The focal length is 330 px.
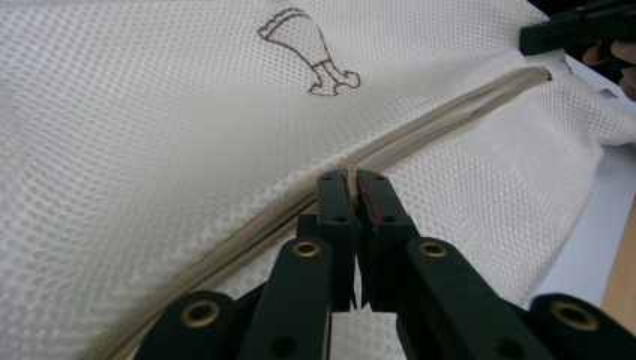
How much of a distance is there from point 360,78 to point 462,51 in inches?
4.01

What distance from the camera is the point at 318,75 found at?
21.9 cm

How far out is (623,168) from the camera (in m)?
0.30

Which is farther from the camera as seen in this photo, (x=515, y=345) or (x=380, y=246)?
(x=380, y=246)

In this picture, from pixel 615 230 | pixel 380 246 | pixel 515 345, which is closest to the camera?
pixel 515 345

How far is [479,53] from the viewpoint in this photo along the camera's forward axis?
10.54 inches

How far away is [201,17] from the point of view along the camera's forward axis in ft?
0.67

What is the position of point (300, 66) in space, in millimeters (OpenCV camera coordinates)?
(-12, -76, 218)

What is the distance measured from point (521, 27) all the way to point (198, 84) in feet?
0.85

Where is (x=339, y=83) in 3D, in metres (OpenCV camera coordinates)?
(0.015, -0.066, 0.221)

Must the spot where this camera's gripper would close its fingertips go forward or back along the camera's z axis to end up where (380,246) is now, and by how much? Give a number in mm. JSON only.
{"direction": "back", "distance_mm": 37}

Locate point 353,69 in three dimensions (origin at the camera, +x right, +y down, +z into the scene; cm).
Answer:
(2.5, -7.9, 23.2)

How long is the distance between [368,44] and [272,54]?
8.1 cm

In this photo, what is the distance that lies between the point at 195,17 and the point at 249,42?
36mm

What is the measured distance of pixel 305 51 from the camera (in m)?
0.22

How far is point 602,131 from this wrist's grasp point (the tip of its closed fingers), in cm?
25.8

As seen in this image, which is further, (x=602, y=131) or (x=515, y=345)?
(x=602, y=131)

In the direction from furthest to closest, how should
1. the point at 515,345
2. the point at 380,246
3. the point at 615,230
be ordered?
the point at 615,230, the point at 380,246, the point at 515,345

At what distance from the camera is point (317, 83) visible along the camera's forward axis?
0.709ft

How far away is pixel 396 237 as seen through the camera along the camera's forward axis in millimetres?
77

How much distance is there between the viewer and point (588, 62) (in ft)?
0.95

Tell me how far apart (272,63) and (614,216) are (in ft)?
0.93

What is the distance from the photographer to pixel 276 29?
219 millimetres

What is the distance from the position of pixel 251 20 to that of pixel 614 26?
275 mm

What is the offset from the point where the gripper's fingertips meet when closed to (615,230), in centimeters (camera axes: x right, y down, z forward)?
(21.3, 3.0, 12.8)

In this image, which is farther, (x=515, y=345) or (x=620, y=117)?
(x=620, y=117)
